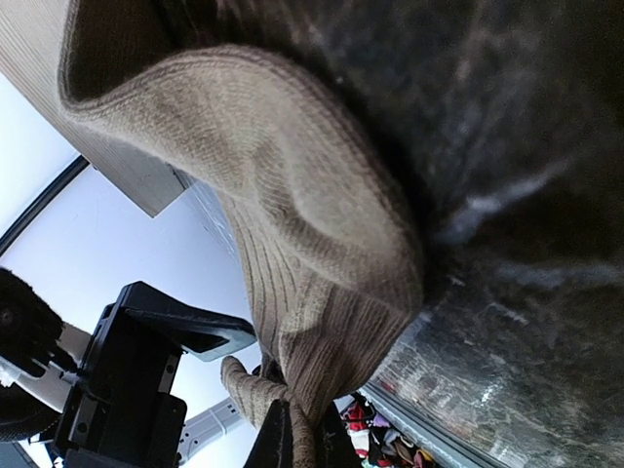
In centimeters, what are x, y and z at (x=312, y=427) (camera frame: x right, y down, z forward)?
(0.2, 4.7, 7.1)

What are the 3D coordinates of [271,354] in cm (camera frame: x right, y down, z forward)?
(-1.1, 4.2, 11.0)

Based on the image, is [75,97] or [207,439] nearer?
[75,97]

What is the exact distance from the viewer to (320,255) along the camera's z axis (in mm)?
71

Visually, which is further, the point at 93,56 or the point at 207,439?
the point at 207,439

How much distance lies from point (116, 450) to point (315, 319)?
15.4cm

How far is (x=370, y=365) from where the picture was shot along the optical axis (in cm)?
8.1

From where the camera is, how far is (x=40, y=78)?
0.440 ft

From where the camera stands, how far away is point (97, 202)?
0.800 meters

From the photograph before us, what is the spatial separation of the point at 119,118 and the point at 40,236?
0.998 metres

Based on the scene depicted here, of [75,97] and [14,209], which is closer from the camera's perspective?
[75,97]

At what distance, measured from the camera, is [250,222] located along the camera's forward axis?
9.4 cm

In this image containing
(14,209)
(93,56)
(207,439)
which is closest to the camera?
(93,56)

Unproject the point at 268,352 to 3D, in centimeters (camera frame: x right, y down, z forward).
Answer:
(-1.2, 4.2, 11.2)

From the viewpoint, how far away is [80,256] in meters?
0.776

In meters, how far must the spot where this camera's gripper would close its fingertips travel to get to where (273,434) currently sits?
0.030

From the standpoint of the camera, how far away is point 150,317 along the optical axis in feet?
0.534

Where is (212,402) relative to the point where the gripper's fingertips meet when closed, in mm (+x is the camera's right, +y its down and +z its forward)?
(-217, 347, 612)

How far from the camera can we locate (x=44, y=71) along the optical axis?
0.132 metres

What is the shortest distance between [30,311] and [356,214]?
15.4 cm

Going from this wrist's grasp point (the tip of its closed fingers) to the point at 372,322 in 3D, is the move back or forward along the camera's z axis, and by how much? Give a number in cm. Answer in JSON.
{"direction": "back", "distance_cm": 1.9}

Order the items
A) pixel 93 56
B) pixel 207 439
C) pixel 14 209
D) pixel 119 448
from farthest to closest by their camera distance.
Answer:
pixel 14 209 > pixel 207 439 > pixel 119 448 > pixel 93 56

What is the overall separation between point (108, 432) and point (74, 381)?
3.4 cm

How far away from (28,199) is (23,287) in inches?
36.96

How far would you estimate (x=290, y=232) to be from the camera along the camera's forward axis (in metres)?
0.072

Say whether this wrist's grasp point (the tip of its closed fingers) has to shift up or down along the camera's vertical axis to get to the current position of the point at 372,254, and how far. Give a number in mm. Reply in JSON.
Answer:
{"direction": "up", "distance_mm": 48}

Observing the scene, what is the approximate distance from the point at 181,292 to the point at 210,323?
71.4cm
